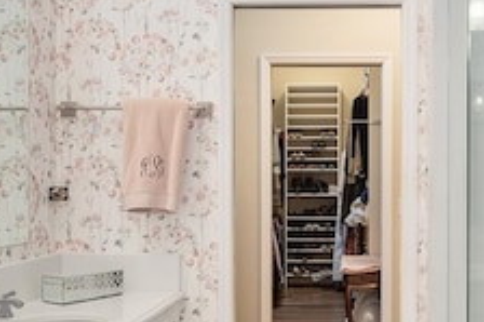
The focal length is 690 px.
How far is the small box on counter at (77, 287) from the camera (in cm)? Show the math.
Opposite edges: (41, 291), (124, 284)
True size ≈ 33.3 cm
Size in the image = √((124 − 41)² + (291 − 284)²) = 83 px
Distance from the camera = focal length × true size ÷ size in the image = 690 × 33.3 ÷ 83 = 276.8 cm
